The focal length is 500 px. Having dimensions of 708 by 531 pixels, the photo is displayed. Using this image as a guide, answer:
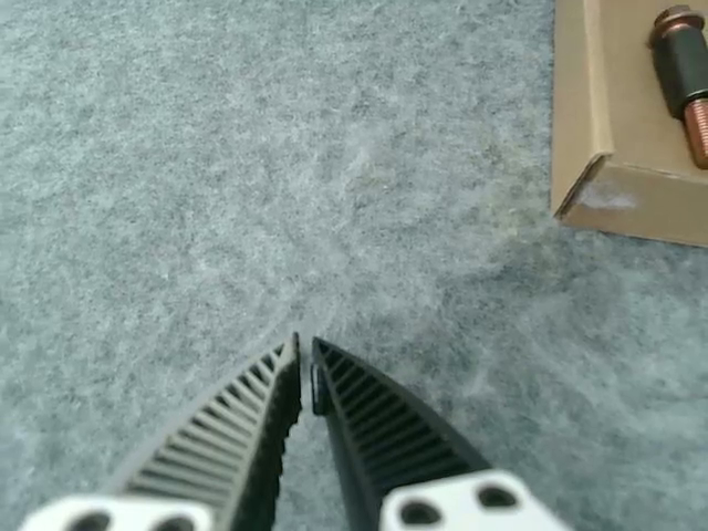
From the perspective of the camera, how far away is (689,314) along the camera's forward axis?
0.544 feet

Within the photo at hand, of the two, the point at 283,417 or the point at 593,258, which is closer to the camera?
the point at 283,417

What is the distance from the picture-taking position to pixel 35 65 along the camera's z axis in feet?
0.760

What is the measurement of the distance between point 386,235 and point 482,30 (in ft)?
0.370

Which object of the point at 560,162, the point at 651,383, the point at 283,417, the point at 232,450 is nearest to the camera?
the point at 232,450

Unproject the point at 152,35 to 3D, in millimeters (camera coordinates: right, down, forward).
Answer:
(-94, -109, 235)

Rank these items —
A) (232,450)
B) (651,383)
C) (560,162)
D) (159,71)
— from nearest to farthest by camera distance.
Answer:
(232,450), (651,383), (560,162), (159,71)

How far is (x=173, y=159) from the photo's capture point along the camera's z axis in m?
0.204

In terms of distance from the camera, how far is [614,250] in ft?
0.580

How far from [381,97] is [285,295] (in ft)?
0.316

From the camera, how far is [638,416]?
0.153 meters

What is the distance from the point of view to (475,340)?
0.166 m

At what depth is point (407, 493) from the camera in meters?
0.075

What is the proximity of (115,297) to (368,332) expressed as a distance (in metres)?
0.092

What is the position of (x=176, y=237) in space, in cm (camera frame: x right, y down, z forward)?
(-6.6, -1.1, 18.8)

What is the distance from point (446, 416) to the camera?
156 mm

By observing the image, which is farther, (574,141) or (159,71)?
(159,71)

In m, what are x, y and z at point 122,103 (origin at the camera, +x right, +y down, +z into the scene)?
(-0.100, -0.071, 0.218)

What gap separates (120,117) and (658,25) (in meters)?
0.232

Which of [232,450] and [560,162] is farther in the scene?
[560,162]

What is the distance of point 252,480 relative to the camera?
85mm

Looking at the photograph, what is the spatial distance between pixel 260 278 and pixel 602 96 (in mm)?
131

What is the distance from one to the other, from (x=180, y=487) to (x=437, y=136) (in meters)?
0.161
